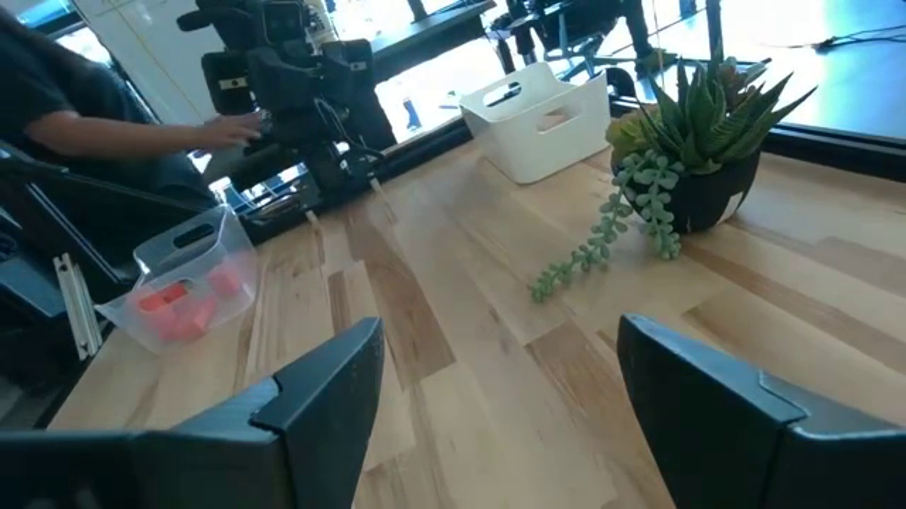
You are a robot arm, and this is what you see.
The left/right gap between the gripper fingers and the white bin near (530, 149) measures 2.5 inches to the right.
